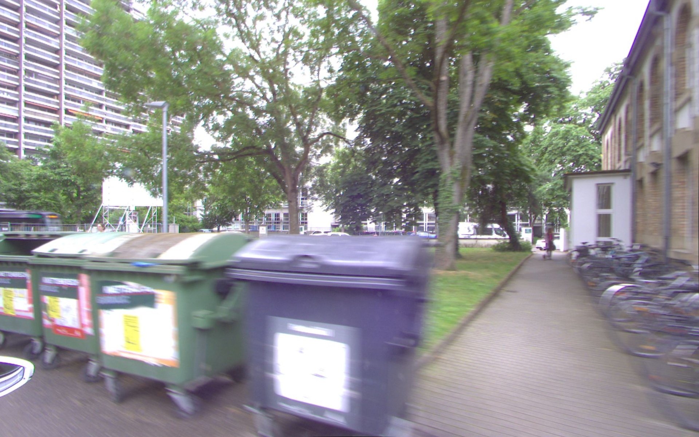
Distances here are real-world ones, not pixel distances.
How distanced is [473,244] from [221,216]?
126 feet

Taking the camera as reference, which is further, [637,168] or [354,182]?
[354,182]

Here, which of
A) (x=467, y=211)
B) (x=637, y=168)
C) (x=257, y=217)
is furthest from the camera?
(x=257, y=217)

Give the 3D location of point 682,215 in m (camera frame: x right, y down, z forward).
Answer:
(8.49, -0.24, 9.14)

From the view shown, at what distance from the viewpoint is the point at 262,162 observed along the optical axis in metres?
16.9

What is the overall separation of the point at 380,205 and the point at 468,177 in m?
6.84

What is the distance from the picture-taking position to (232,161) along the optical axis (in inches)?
695

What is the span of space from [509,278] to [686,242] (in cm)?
428

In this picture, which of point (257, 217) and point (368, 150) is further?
point (257, 217)

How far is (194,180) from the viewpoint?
17855mm

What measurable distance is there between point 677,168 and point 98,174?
59.5ft

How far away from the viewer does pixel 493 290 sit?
28.0 feet

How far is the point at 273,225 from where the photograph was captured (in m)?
60.2

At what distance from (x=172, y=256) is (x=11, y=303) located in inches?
131

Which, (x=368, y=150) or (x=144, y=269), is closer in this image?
(x=144, y=269)

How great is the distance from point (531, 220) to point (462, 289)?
4680cm

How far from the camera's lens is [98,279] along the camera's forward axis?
315 centimetres

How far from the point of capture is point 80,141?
12086mm

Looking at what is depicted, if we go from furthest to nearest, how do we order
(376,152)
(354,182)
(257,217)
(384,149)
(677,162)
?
1. (257,217)
2. (376,152)
3. (354,182)
4. (384,149)
5. (677,162)

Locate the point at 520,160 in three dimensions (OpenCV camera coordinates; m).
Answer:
(8.87, -3.20, 18.55)

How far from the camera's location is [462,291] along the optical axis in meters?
7.82

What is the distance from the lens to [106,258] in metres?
3.01

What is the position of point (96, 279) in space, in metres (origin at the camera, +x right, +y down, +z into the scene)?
(-2.28, 0.47, 3.21)
